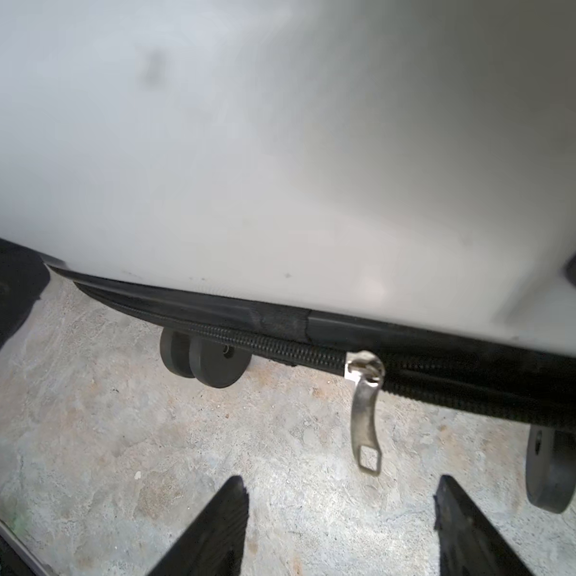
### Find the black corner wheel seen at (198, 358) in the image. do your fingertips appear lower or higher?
lower

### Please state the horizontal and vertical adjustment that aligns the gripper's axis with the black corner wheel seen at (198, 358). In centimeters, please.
left 9.3 centimeters; down 4.5 centimeters

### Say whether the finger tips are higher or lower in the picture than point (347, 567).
higher

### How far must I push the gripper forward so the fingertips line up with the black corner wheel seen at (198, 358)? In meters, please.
0.131 meters

